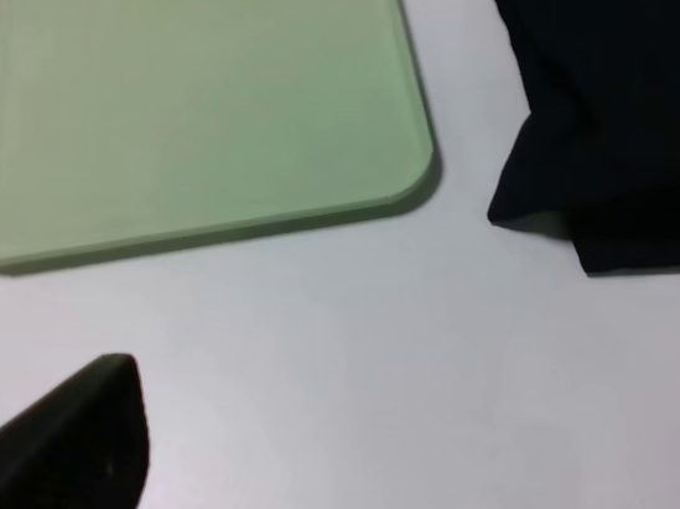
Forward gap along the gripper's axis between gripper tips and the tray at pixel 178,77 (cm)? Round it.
35 centimetres
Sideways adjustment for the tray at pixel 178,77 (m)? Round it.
left: 0.13 metres
